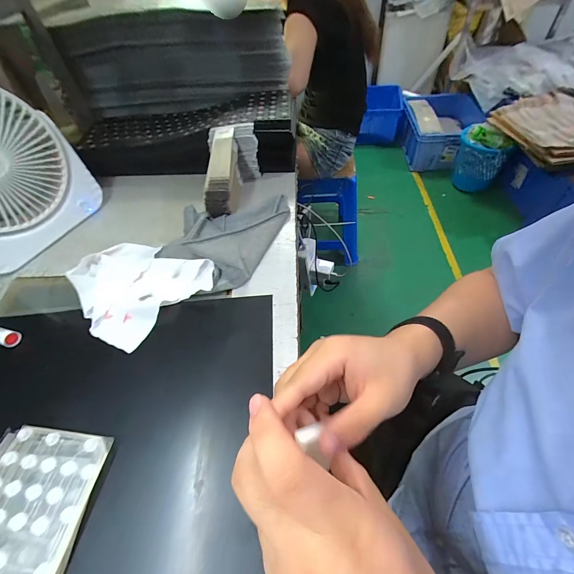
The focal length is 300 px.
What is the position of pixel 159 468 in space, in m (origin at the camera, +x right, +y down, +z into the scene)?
(-0.111, 0.158, 0.260)

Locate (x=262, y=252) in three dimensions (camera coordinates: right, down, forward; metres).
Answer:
(-0.033, -0.046, 0.402)

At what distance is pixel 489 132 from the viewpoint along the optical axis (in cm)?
183.6

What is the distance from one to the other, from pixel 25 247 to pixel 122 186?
0.602 ft

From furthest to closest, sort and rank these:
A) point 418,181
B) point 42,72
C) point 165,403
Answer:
point 418,181 → point 42,72 → point 165,403

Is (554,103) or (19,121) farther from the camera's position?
(554,103)

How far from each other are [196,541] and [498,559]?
215 millimetres

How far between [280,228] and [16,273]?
1.227ft

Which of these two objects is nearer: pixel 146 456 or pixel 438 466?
pixel 146 456

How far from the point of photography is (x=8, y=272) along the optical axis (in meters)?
0.414

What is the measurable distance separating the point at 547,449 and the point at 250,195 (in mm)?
443

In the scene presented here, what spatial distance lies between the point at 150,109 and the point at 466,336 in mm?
718

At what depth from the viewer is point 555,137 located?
4.532 ft

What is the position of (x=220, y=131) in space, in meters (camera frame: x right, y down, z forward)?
(-0.102, -0.237, 0.454)

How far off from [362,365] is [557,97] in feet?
7.774

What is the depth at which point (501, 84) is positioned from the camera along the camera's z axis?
2.130m

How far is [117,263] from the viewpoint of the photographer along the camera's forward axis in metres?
0.401

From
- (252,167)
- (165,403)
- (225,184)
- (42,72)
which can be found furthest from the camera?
(42,72)

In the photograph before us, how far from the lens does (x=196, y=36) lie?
0.514 metres

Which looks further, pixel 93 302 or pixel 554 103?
pixel 554 103

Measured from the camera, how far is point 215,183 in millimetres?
411

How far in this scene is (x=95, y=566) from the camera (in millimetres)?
219

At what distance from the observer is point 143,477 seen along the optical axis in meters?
0.255
